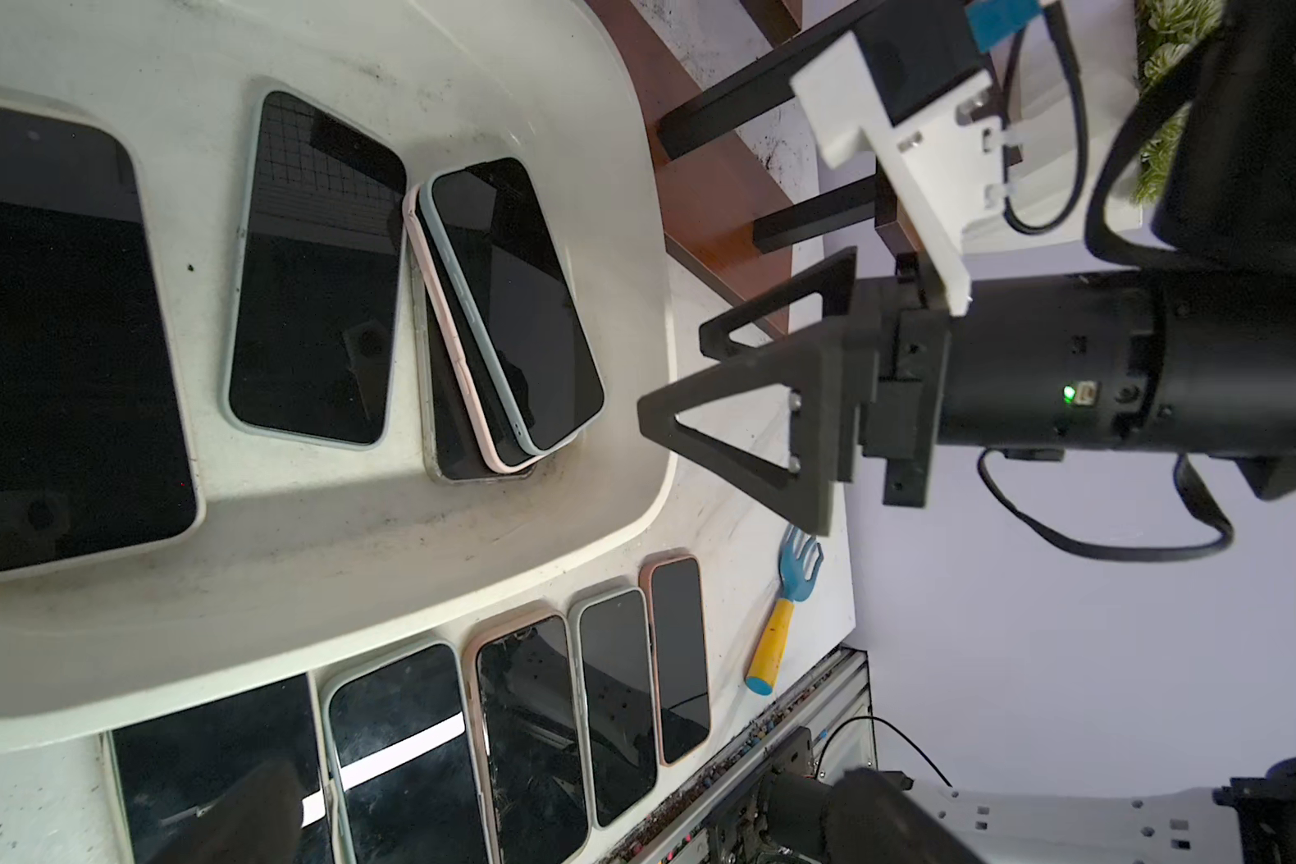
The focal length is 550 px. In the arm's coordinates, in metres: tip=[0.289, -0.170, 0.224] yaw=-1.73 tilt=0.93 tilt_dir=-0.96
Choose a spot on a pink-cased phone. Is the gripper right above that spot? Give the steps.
Pink-cased phone: pixel (412, 220)
Spot straight below the gripper: (311, 680)
Offset right in the image ≈ 0.056 m
Offset up in the image ≈ 0.200 m
Image right, in the arm's axes = (cos(yaw), sin(yaw)) = (cos(-1.73), sin(-1.73)) = (-0.159, -0.987)
Image up, in the arm's axes = (-sin(yaw), cos(yaw)) = (0.987, -0.159)
Move = offset right · image right + offset up · image up = 0.056 · (-0.159, -0.987) + 0.200 · (0.987, -0.159) = (0.188, -0.087) m
Goal = tip + move = (0.289, -0.170) + (0.188, -0.087) = (0.477, -0.257) m
Distance to move = √(0.188² + (-0.087)²) = 0.207 m
Lined up (within 0.02 m)? 0.207 ≥ 0.02, so no
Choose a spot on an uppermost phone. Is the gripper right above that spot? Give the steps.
Uppermost phone: pixel (478, 203)
Spot straight below the gripper: (311, 680)
Offset right in the image ≈ 0.086 m
Offset up in the image ≈ 0.215 m
Image right, in the arm's axes = (cos(yaw), sin(yaw)) = (cos(-1.73), sin(-1.73)) = (-0.159, -0.987)
Image up, in the arm's axes = (-sin(yaw), cos(yaw)) = (0.987, -0.159)
Move = offset right · image right + offset up · image up = 0.086 · (-0.159, -0.987) + 0.215 · (0.987, -0.159) = (0.199, -0.119) m
Goal = tip + move = (0.289, -0.170) + (0.199, -0.119) = (0.488, -0.289) m
Distance to move = √(0.199² + (-0.119)²) = 0.232 m
Lined up (within 0.02 m)? 0.232 ≥ 0.02, so no
